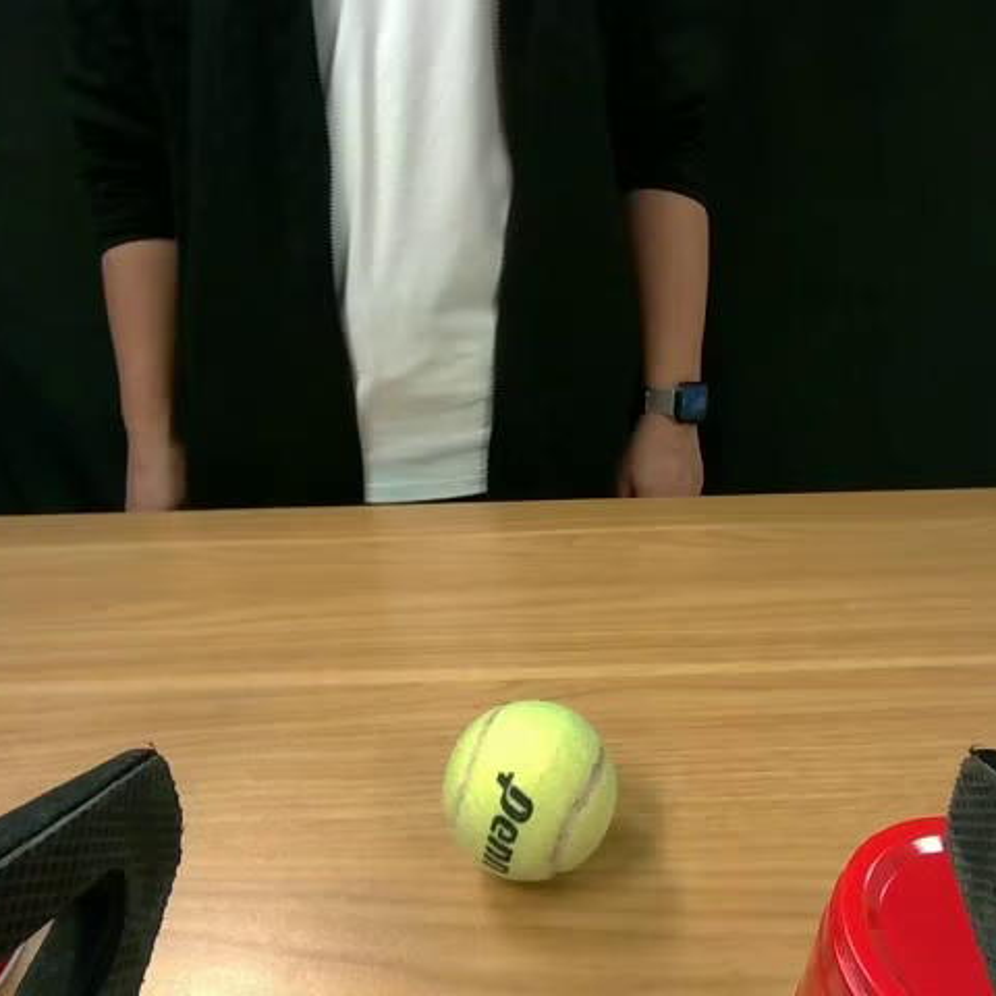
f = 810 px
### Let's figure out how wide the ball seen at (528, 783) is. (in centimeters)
Roughly 6.1 centimeters.

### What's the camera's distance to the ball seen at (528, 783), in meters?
That's 0.276 meters.

